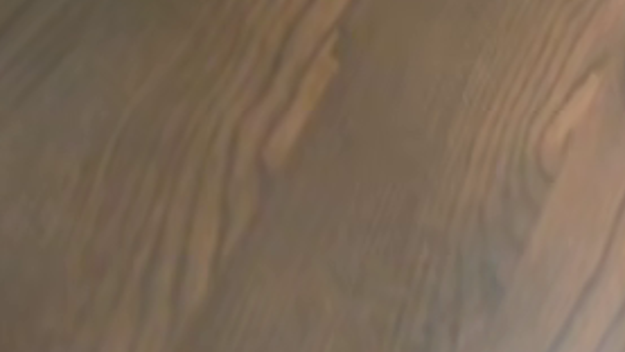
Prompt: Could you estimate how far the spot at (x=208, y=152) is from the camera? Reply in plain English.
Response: About 54.7 cm.

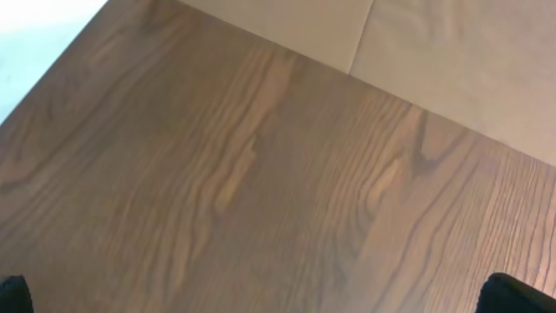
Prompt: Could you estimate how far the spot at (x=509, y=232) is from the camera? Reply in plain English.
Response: About 53.7 cm.

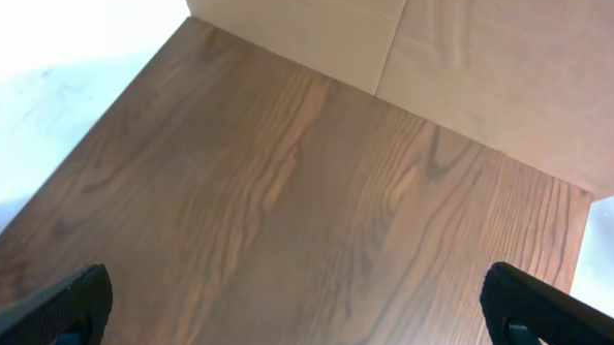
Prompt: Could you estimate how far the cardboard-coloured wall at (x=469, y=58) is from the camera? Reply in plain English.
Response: About 44.3 cm.

